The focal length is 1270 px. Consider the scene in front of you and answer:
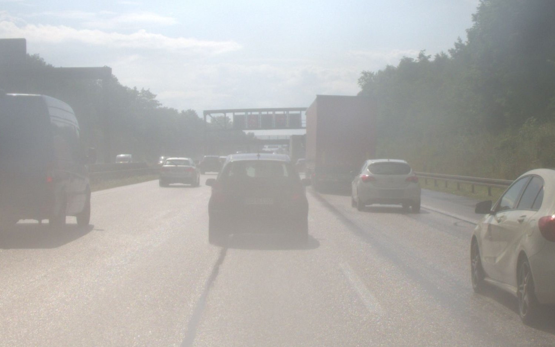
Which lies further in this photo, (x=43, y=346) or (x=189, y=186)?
(x=189, y=186)

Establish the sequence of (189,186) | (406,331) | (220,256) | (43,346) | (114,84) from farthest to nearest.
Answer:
1. (114,84)
2. (189,186)
3. (220,256)
4. (406,331)
5. (43,346)

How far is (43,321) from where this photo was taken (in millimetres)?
11753

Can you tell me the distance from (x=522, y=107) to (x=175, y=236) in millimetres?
50858

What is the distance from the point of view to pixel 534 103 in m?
71.9

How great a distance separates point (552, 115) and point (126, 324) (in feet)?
190

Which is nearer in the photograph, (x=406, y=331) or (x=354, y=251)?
(x=406, y=331)

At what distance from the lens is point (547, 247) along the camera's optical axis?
11.0 metres

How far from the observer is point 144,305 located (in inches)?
516

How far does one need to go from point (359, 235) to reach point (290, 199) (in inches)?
154

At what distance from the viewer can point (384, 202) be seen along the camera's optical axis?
116 feet

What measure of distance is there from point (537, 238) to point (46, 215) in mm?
12602

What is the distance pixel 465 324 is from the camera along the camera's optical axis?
11.7 meters

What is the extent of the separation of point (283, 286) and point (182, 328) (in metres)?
3.64

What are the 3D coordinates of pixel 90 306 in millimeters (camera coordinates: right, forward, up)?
(-1938, 13188, -1369)

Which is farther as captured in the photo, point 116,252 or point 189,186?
point 189,186

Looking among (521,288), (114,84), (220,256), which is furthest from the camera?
(114,84)

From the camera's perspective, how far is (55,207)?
73.7 ft

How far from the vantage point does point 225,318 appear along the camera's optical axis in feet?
40.0

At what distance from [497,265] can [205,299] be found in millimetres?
3170

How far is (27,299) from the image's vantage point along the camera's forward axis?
13542mm

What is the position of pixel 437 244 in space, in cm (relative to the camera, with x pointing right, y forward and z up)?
(282, 2243, -123)

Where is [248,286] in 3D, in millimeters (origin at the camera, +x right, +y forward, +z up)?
(-341, 15155, -1336)
